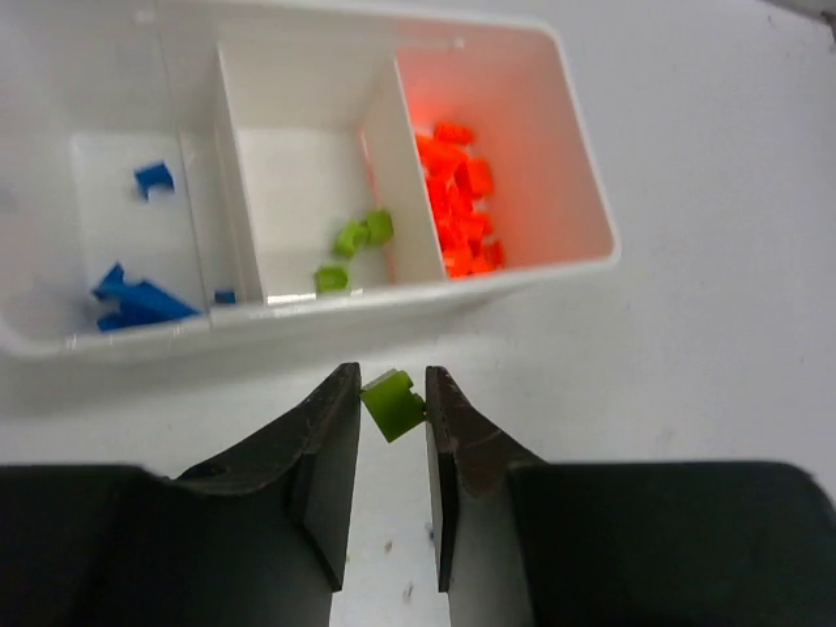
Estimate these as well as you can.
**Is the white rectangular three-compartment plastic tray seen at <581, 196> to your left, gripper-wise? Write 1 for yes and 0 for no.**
0

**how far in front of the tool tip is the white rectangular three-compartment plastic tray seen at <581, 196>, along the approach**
5.6 inches

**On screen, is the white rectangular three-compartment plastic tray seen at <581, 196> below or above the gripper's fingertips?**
above

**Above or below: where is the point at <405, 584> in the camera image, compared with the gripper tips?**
below

